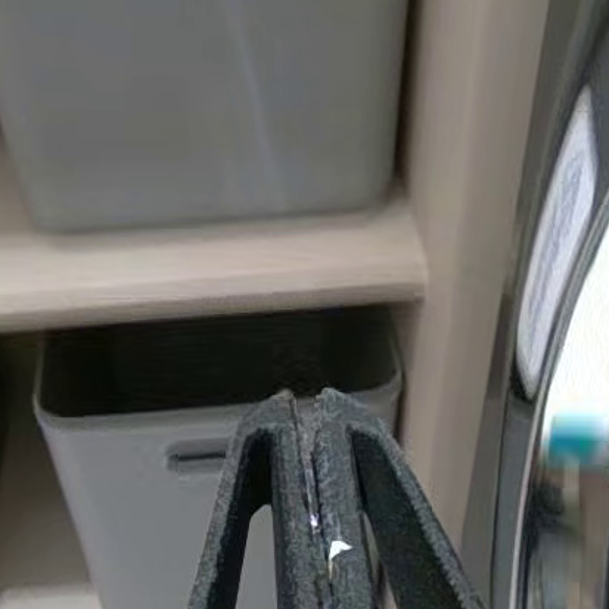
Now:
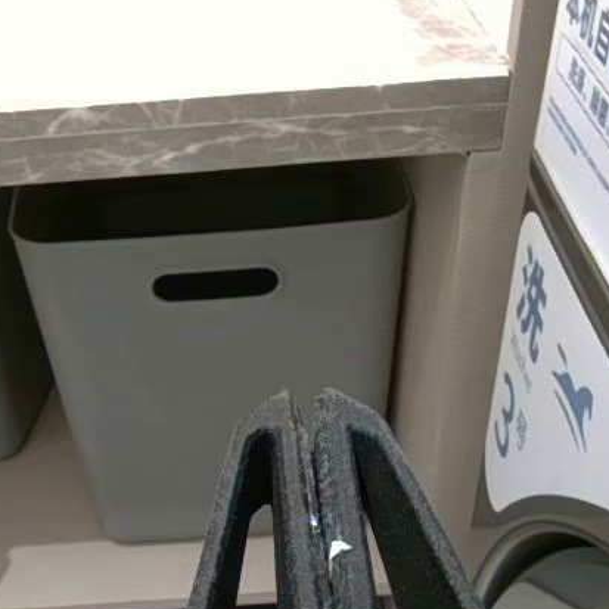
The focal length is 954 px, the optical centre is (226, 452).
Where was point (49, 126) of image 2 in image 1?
out of view
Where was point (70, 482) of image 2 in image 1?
[2, 190]
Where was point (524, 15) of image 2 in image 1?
out of view
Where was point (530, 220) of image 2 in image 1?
out of view
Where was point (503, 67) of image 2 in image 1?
out of view
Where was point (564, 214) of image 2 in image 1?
out of view
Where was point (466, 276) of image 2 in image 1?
out of view
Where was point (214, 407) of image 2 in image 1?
out of view
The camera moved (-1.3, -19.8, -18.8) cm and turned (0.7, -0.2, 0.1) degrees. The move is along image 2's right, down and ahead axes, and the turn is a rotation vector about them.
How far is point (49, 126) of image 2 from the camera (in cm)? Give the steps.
Match in image 1: out of view, so can't triangulate
Depth by eye: about 43.2 cm
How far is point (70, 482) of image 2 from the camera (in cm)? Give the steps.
Match in image 1: (2, 190)
Lens distortion: small
Without the rotation = (2, 190) rotated by (-0.7, 0.2, -0.1) degrees = (6, 203)
Disparity in y = 203 - 482 = -279 px
Pixels from centre = 203 - 452 = -249 px
Depth = (focal length * move down - pixels from centre * move ahead) / disparity = (954 * (-19.8) - (-249) * (-18.8)) / (-279) = (-18889.2 - 4681.2) / (-279) = -23570.4 / (-279) = 84.5 cm
